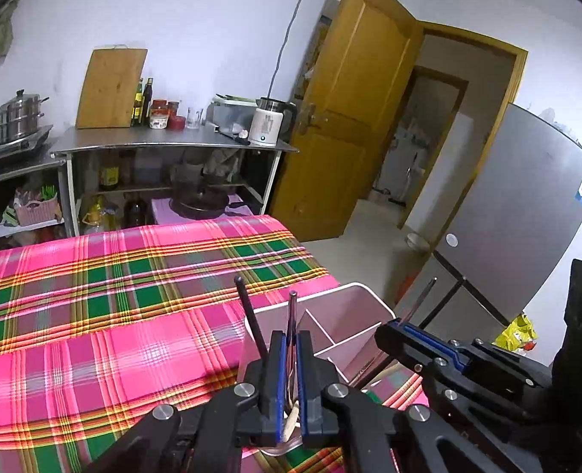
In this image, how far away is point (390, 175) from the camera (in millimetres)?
3571

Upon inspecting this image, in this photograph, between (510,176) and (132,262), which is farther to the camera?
(510,176)

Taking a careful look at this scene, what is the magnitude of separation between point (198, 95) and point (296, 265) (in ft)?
4.279

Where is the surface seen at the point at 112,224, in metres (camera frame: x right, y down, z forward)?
(-1.016, -0.101, 1.253)

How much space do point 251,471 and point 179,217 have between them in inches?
48.54

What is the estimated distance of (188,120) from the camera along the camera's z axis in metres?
1.294

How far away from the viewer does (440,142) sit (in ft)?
8.159

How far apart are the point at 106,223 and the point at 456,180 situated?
3087 millimetres

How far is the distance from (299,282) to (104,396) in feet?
1.206

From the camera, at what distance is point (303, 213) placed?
72.04 inches

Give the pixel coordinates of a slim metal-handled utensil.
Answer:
(292, 313)

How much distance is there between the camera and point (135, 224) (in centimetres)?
136.6

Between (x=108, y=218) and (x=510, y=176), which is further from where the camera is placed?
(x=108, y=218)

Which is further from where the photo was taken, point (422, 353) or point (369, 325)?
point (369, 325)

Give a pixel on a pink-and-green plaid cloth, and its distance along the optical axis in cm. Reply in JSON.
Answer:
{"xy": [104, 313], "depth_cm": 28.6}

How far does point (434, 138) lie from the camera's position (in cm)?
309.6

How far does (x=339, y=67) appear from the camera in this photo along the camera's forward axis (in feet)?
4.172

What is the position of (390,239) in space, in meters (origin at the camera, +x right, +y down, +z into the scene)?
(1.049, 0.014, 2.656)

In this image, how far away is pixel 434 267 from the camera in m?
1.044
